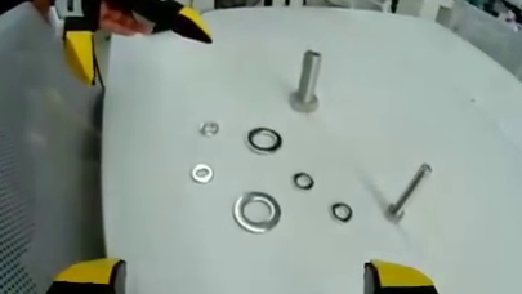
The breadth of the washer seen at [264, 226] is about 4 centimeters.
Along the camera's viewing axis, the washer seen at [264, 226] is 20 centimeters out.
